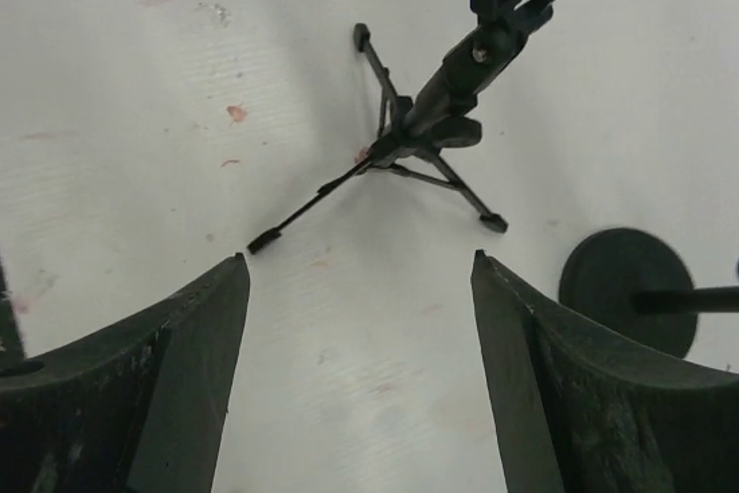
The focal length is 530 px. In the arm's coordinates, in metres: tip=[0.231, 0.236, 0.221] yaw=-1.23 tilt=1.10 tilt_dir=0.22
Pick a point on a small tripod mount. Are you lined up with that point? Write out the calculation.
Small tripod mount: pixel (425, 125)
Where the gripper would land if it went straight down: (299, 295)
Offset right in the picture ≈ 0.048 m
Offset up in the picture ≈ 0.075 m
Picture right, in the arm's axes = (cos(yaw), sin(yaw)) = (cos(-1.23), sin(-1.23)) = (0.334, -0.942)
Picture up, in the arm's axes = (-sin(yaw), cos(yaw)) = (0.942, 0.334)
Move = offset right × picture right + offset up × picture up = 0.048 × (0.334, -0.942) + 0.075 × (0.942, 0.334) = (0.087, -0.020) m
New position = tip + move = (0.231, 0.236) + (0.087, -0.020) = (0.318, 0.216) m
Distance to move = √(0.087² + (-0.020)²) = 0.089 m
Lined up (within 0.02 m)? 0.089 ≥ 0.02, so no
